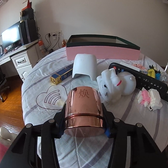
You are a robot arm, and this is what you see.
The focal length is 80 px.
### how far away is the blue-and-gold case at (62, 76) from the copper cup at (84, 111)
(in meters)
~0.113 m

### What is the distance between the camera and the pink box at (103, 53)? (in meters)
~0.247 m

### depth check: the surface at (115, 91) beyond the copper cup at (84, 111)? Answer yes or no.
yes

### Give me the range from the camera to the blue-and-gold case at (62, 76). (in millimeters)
~169 mm

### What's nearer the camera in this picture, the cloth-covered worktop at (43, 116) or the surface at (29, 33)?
the cloth-covered worktop at (43, 116)

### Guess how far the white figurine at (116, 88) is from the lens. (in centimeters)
~10.8 cm

